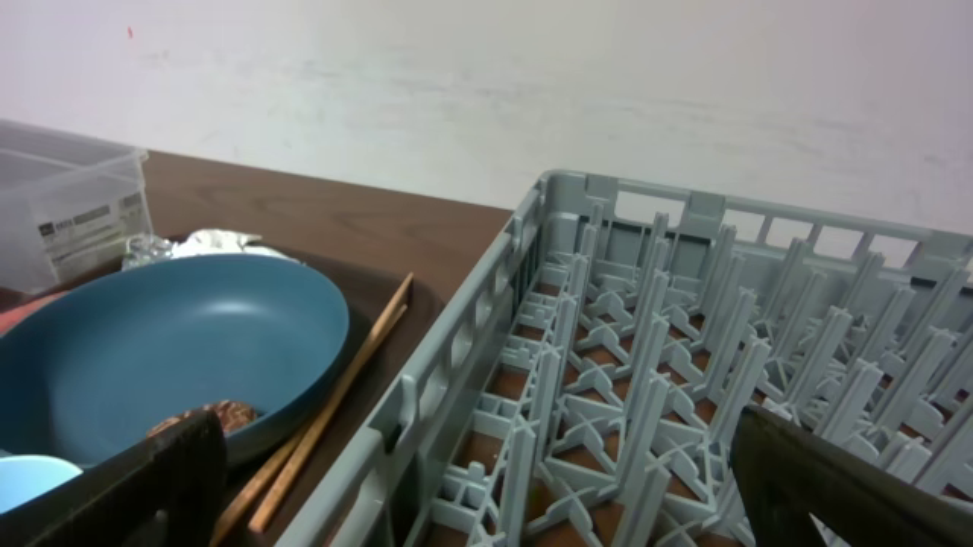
After a horizontal flip of this photo, the foil wrapper at column 228, row 240 would be on which side of the gripper: right or left? Right.
If someone said the light-blue cup at column 32, row 473 is farther from the camera than the foil wrapper at column 228, row 240, would they be wrong or right? Wrong.
